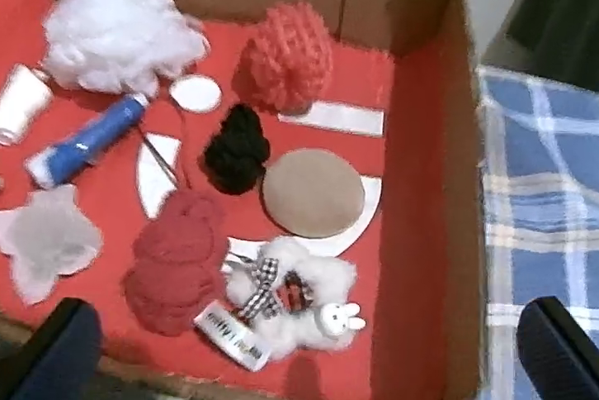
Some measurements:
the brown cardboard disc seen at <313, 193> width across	2.1 inches
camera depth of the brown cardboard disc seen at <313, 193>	10.4 inches
